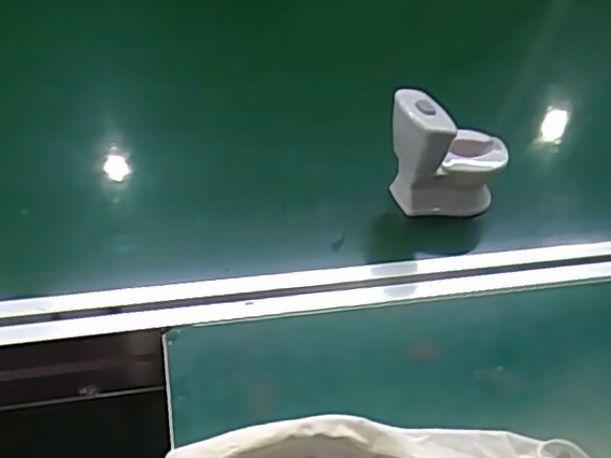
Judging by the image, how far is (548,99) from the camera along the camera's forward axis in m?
1.854

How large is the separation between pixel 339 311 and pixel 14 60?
0.681 metres

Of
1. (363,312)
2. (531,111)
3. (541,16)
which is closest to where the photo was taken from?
(363,312)

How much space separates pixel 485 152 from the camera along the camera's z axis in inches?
21.57

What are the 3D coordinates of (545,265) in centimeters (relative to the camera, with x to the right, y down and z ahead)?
(19.0, 2.9, 50.5)

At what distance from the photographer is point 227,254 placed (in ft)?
2.420

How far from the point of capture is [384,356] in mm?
515

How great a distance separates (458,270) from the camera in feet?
1.617

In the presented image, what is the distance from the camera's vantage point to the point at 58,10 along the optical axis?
87.0cm

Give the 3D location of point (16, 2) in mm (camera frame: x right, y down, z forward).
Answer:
(-415, -326, 917)

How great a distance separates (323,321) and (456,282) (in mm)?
107

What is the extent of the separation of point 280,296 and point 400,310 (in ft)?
0.296

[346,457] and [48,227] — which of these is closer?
[346,457]

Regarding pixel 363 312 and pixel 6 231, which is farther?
pixel 6 231

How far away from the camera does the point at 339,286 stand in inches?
18.41

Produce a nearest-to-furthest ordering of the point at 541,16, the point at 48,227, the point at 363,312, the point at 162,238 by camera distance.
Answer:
the point at 363,312, the point at 162,238, the point at 48,227, the point at 541,16

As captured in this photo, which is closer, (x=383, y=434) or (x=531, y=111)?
(x=383, y=434)

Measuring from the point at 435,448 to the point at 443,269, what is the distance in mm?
165

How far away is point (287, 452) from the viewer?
355 mm

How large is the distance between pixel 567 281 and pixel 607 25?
4.250 feet

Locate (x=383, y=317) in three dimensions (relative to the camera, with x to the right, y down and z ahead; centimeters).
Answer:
(5.8, 6.6, 47.1)

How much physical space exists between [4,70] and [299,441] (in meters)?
0.762

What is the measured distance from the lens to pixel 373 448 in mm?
360
